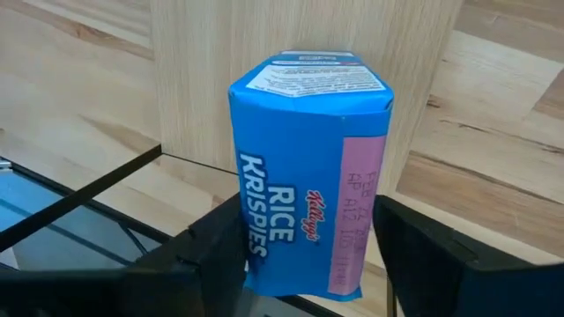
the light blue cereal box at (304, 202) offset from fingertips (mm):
left 6; up 15; back 23
